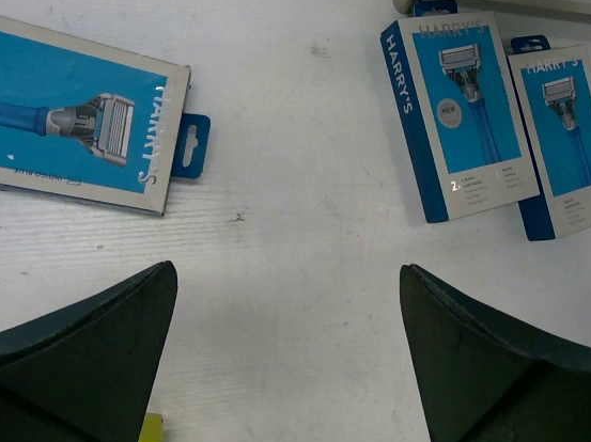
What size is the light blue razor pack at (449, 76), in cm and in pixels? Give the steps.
Real size: about 20.7 cm
Endpoints: (431, 1), (483, 209)
Size in the image = sqrt((483 - 431)^2 + (209 - 1)^2) = 214 px
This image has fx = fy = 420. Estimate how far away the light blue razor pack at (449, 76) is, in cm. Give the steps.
Depth = focal length * real size / size in the image = 420 * 20.7 / 214 = 40.6 cm
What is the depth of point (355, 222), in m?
0.383
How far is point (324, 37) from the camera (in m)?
0.388
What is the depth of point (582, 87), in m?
0.442
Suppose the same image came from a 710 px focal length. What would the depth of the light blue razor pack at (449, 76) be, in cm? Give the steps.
Depth = focal length * real size / size in the image = 710 * 20.7 / 214 = 68.7 cm
